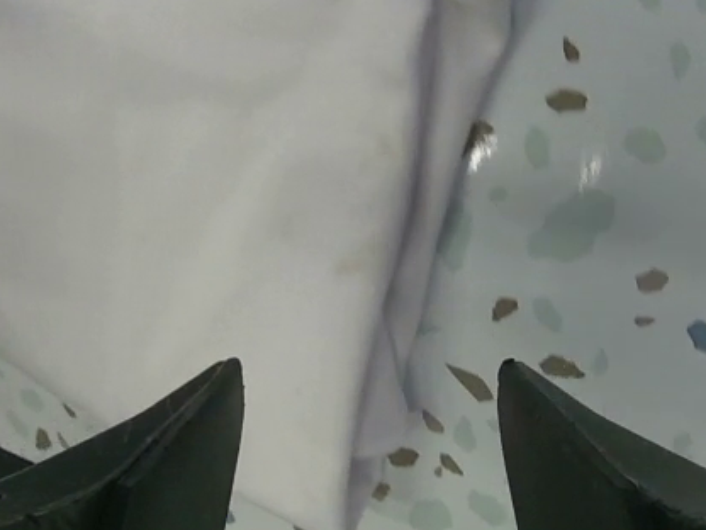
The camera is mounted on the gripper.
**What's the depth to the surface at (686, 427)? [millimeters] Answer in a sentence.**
The surface at (686, 427) is at a depth of 188 mm.

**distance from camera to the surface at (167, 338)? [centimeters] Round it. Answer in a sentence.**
In this image, the depth of the surface at (167, 338) is roughly 25 cm.

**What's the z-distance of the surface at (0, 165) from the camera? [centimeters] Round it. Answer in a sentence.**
The range from the camera to the surface at (0, 165) is 26 cm.

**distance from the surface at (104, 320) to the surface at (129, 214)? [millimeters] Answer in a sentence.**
A string stretched from the surface at (104, 320) to the surface at (129, 214) would measure 48 mm.

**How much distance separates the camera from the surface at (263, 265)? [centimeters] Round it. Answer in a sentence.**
In camera coordinates, the surface at (263, 265) has a depth of 22 cm.

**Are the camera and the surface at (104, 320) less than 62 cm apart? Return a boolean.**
True

